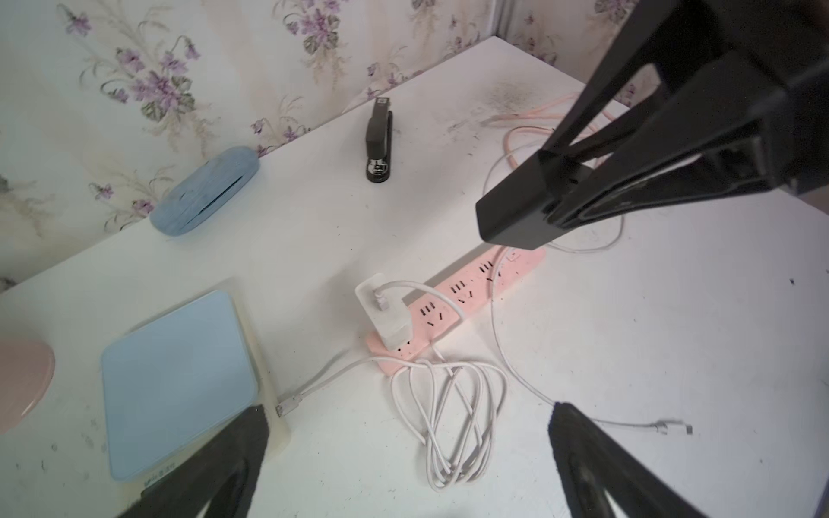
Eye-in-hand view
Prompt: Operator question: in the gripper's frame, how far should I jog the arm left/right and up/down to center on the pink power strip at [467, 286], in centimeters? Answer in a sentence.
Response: It's 6.5cm to the right and 8.9cm down.

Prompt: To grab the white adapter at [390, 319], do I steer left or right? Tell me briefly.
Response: From what I can see, left.

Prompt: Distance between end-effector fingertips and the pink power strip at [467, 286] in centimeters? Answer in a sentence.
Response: Distance is 24.0cm.

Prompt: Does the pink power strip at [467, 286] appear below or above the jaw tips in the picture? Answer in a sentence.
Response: The pink power strip at [467, 286] appears above the jaw tips in the picture.

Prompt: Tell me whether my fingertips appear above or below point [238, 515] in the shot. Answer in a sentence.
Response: In the shot, the fingertips are above point [238, 515].

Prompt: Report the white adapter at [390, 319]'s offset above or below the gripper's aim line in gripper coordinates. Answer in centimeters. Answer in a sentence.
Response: You'd move 7.2cm down.

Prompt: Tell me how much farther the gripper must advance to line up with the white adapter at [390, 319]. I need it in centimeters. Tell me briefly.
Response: Approx. 13.9cm.

